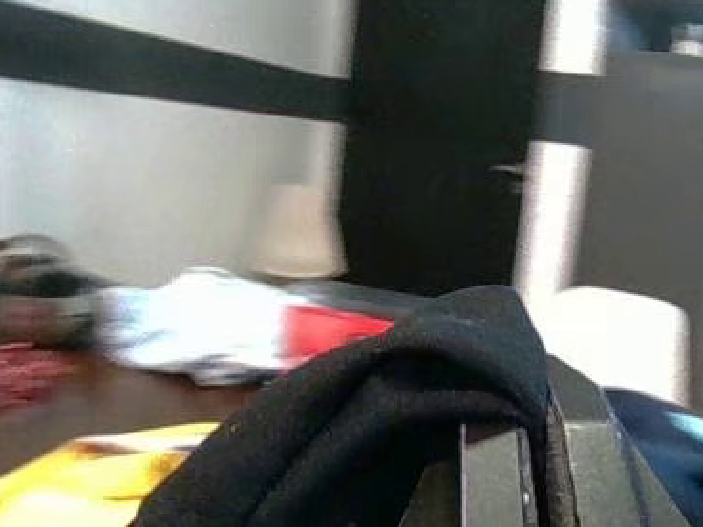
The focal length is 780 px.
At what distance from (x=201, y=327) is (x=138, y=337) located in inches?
2.70

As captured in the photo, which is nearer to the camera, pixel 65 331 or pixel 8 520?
pixel 8 520

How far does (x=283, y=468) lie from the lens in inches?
3.52

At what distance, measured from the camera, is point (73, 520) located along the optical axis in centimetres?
49.5

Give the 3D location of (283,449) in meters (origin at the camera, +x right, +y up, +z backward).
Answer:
(-0.007, -0.021, -0.090)

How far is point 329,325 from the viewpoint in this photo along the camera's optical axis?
78.9cm

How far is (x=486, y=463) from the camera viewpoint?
0.254ft

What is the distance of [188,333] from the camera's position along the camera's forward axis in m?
0.910

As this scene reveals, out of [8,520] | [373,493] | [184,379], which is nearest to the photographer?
[373,493]

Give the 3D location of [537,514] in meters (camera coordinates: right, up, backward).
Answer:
(0.019, -0.025, -0.077)

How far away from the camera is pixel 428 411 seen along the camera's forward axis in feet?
0.275

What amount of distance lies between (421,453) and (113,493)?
48.0 centimetres

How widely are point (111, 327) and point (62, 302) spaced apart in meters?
0.064

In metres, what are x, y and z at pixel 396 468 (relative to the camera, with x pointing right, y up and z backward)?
(0.005, -0.023, -0.087)

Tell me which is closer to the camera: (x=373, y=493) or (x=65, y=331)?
(x=373, y=493)

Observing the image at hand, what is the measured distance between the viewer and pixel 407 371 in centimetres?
8.8

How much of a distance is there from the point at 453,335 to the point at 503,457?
15 millimetres

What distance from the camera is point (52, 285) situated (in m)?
0.970

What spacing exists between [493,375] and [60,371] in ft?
2.731

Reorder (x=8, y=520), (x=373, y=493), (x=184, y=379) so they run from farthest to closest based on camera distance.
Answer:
(x=184, y=379)
(x=8, y=520)
(x=373, y=493)

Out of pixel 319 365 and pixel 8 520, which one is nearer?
pixel 319 365

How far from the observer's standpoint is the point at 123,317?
95.1 cm
